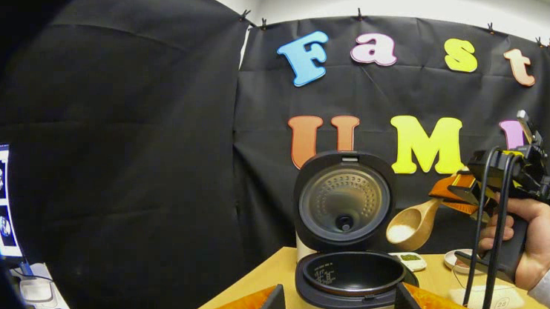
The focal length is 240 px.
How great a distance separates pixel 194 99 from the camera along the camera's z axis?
0.945m

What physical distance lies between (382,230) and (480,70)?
3.345 feet

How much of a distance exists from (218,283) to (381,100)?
116.0cm

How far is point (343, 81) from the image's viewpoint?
0.992 m

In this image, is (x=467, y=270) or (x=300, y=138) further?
(x=300, y=138)

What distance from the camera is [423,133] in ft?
2.730

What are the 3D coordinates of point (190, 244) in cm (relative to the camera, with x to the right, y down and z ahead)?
(-36.7, 38.4, 85.7)

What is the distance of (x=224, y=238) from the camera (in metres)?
0.980

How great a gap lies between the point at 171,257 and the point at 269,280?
0.440 m

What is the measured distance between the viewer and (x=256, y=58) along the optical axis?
1159 mm

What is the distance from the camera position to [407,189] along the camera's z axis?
2.713 ft

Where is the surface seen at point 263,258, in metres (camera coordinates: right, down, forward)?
(-0.077, 0.536, 1.011)

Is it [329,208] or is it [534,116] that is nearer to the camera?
[329,208]

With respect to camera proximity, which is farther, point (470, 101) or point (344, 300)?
point (470, 101)

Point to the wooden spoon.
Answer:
[413, 224]

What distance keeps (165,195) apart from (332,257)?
66.7 centimetres

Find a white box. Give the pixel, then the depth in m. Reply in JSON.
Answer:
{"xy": [505, 301], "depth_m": 0.212}

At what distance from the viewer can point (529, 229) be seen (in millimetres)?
130

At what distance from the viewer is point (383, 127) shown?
902 millimetres
